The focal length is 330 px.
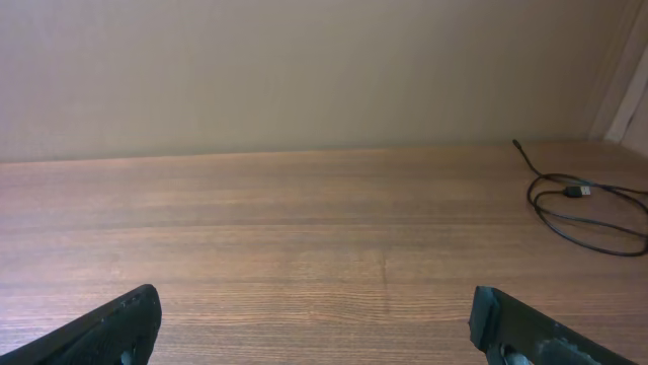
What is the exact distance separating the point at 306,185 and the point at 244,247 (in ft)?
0.529

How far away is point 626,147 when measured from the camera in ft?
1.934

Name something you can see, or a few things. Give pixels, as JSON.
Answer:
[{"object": "cable", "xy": [577, 190]}]

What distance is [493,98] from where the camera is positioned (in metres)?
0.601

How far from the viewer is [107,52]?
55.9 centimetres

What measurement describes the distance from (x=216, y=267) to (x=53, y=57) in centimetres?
50.5

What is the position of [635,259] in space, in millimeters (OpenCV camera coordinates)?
(339, 83, 351)

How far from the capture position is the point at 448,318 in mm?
297

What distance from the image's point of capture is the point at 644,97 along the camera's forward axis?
22.17 inches

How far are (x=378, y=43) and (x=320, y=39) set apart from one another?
0.321ft

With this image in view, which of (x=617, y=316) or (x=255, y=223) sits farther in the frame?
(x=255, y=223)

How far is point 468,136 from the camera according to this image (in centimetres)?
63.7

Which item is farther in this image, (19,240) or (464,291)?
(19,240)

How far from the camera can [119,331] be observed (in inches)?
2.98

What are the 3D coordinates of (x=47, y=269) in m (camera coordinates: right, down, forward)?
(-0.317, 0.101, 0.376)

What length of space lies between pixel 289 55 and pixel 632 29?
57.3cm

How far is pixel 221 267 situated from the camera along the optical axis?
1.209 ft

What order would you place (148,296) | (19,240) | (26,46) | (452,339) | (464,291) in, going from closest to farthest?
(148,296) < (452,339) < (464,291) < (19,240) < (26,46)
